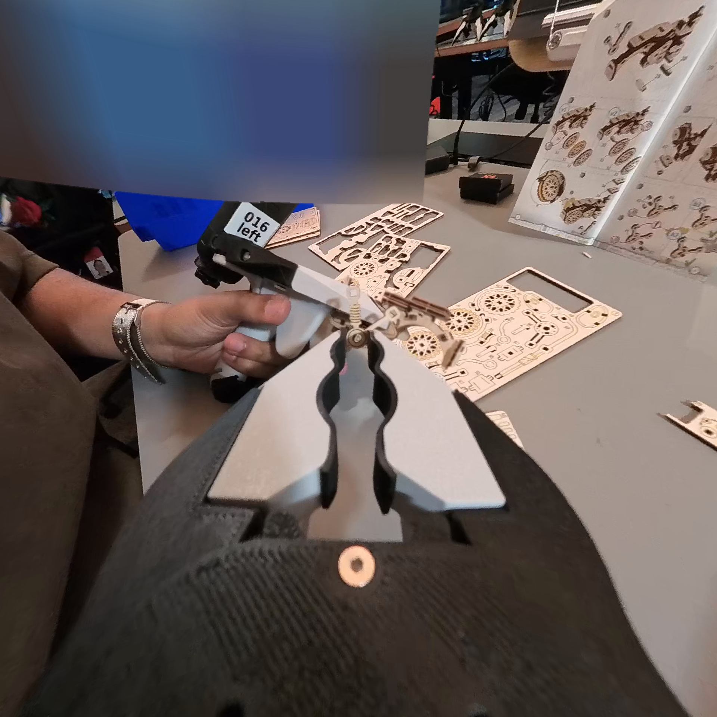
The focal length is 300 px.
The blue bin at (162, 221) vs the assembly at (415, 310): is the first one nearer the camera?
No.

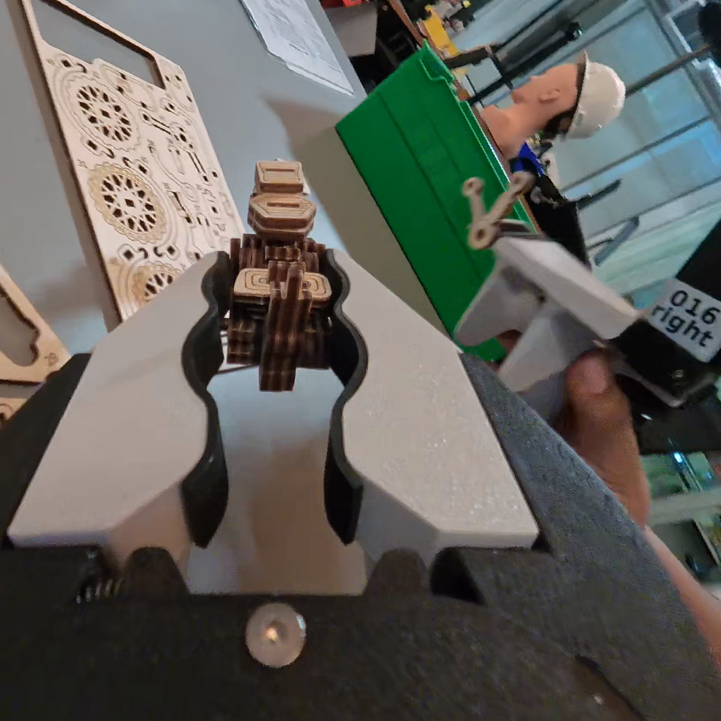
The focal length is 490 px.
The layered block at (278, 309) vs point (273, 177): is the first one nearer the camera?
Yes.

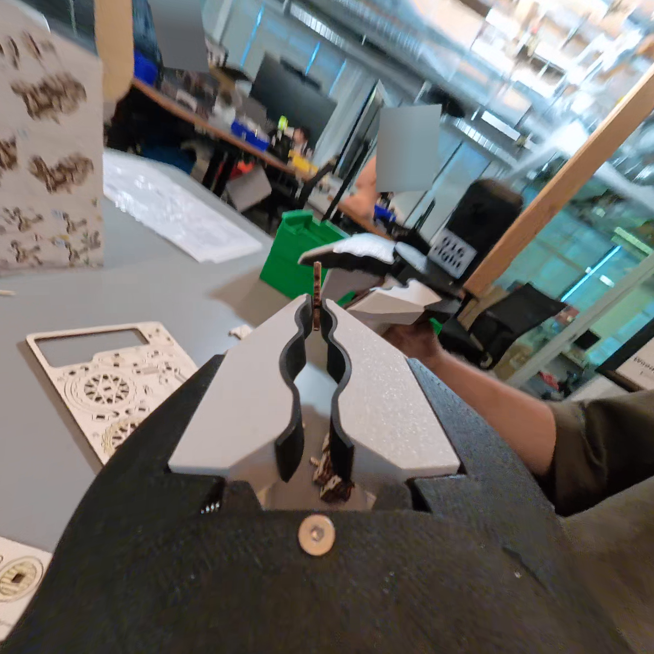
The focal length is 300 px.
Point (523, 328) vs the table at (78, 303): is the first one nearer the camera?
No.

